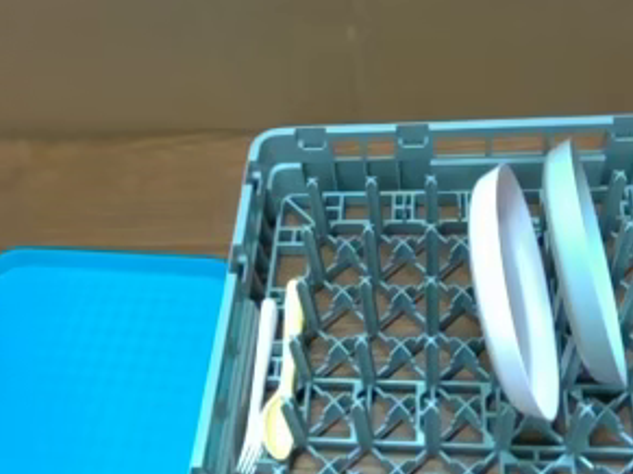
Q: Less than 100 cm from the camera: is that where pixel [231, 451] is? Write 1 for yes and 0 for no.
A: 1
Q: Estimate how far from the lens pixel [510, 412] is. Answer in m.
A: Roughly 0.523 m from the viewpoint.
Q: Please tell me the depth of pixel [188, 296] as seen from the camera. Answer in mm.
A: Looks like 694 mm.
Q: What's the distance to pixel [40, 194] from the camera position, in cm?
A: Looks like 81.9 cm.
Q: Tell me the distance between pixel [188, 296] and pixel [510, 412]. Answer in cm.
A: Straight line: 32.7 cm.
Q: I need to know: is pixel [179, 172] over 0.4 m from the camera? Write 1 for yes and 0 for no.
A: 1
